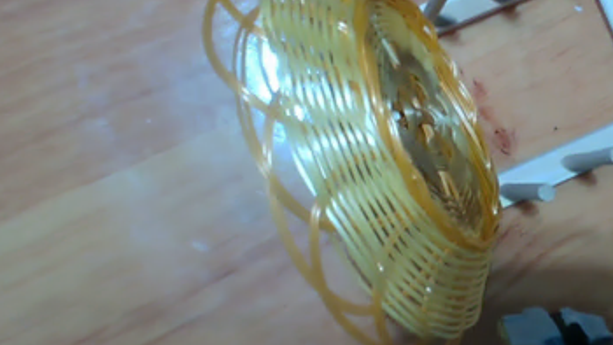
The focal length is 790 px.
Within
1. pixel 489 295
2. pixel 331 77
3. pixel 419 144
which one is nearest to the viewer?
pixel 331 77

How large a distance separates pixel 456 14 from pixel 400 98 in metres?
0.142

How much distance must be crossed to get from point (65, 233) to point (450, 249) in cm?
26.5

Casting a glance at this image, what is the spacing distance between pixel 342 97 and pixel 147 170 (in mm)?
228

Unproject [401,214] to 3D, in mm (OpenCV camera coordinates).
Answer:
(36, 16, 299)

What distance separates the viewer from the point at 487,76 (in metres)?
0.482

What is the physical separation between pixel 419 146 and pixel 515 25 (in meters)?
0.174

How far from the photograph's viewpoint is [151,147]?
0.493m

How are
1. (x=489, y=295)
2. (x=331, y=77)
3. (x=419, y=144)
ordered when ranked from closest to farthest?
(x=331, y=77), (x=419, y=144), (x=489, y=295)

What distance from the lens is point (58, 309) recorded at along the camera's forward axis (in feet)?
1.617

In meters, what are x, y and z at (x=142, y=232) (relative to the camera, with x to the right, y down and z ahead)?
(-0.096, 0.035, 0.493)

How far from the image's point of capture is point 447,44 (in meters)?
0.482

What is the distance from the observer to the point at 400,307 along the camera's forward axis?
315mm

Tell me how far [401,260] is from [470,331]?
19.9 centimetres

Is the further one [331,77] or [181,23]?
[181,23]

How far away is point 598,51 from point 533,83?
0.046 metres

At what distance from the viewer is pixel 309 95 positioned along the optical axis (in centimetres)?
29.0

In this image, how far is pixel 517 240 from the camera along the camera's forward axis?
0.481m

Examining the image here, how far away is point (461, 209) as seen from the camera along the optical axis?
0.359m

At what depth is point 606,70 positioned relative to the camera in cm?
47.7

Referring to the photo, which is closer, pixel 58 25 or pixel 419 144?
pixel 419 144

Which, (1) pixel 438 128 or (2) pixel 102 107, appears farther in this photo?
(2) pixel 102 107

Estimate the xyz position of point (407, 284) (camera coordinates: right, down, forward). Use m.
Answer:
(0.039, 0.044, 0.310)
